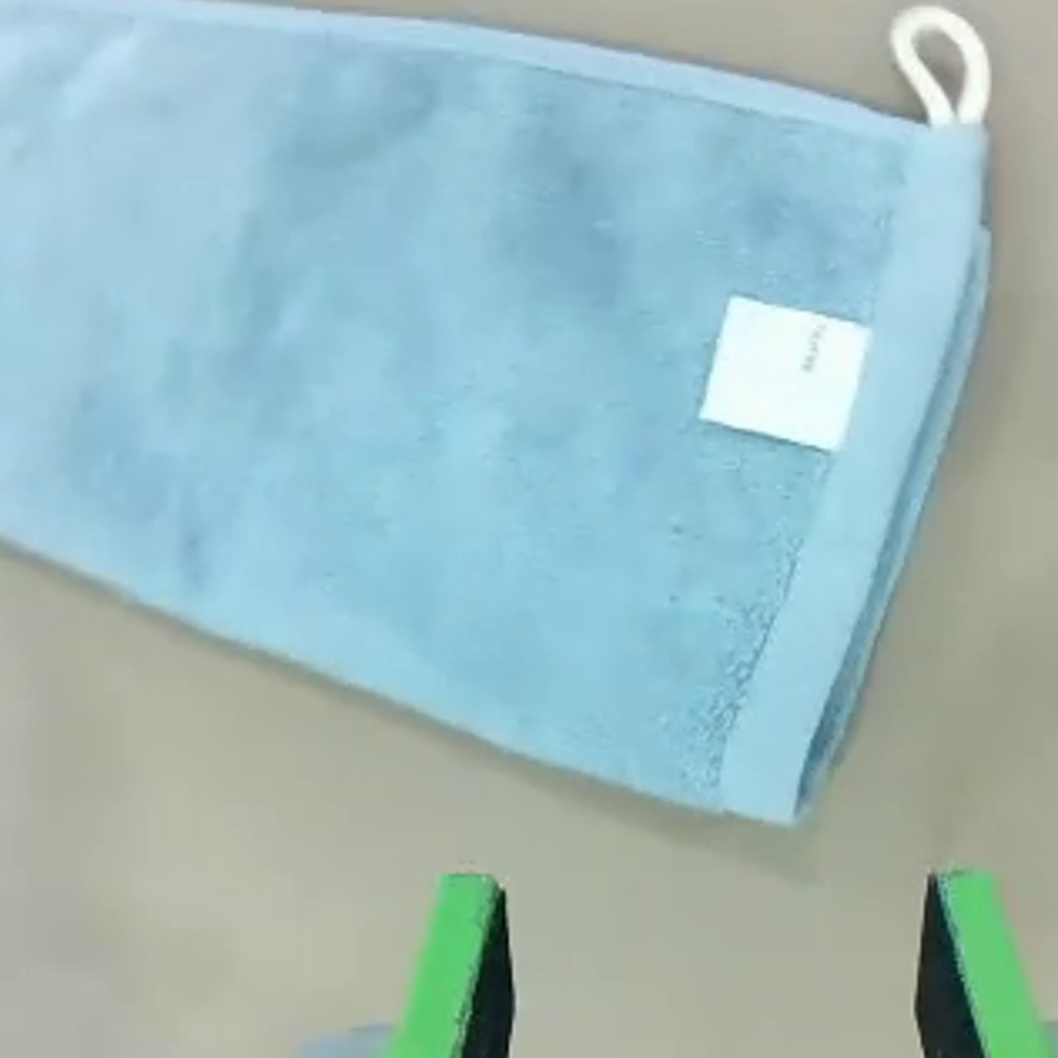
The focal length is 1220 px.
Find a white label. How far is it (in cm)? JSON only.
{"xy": [785, 373], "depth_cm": 29.2}
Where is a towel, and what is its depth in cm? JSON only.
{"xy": [493, 373], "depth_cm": 30.6}
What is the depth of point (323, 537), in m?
0.32
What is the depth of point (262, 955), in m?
0.35
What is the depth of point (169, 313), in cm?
32.2
